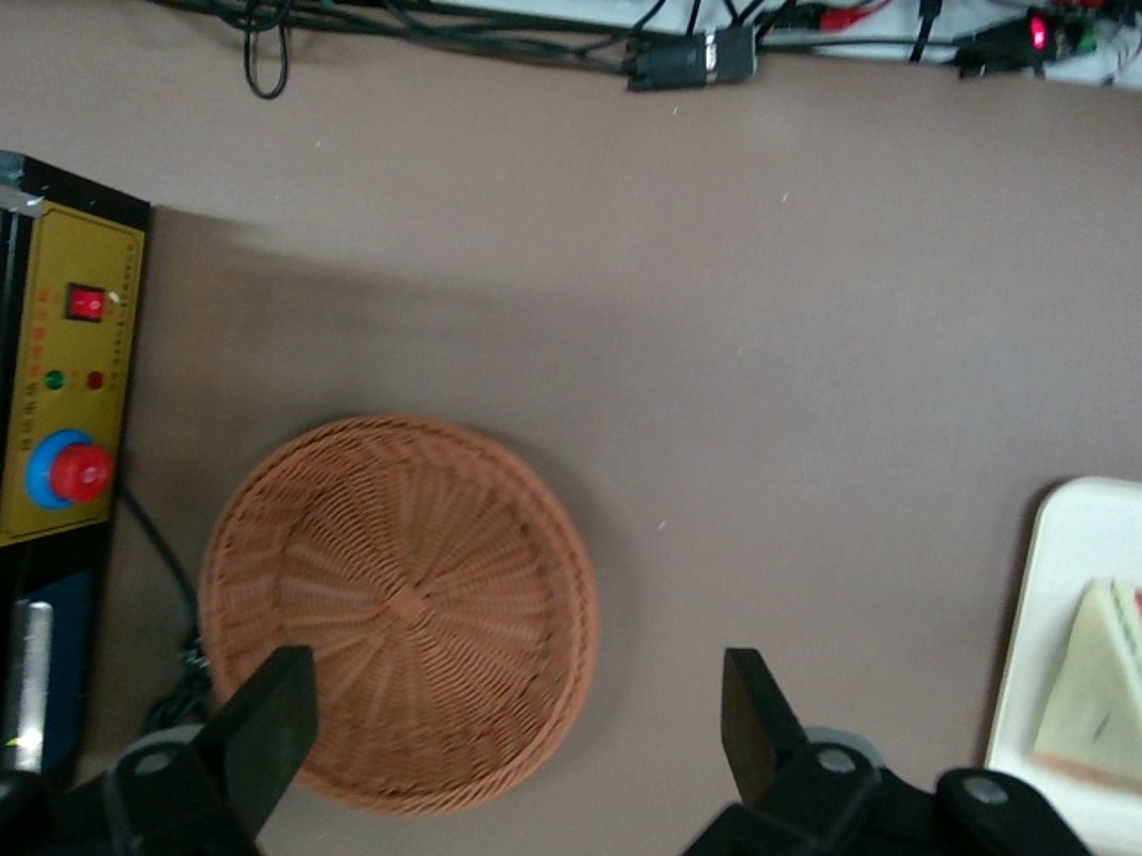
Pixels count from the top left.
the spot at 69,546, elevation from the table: 53 mm
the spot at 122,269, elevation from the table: 37 mm
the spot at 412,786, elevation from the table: 42 mm
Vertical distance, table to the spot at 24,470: 100 mm
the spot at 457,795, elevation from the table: 52 mm
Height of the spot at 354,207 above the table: 0 mm
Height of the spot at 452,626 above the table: 15 mm
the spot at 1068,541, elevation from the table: 0 mm
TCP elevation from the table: 364 mm
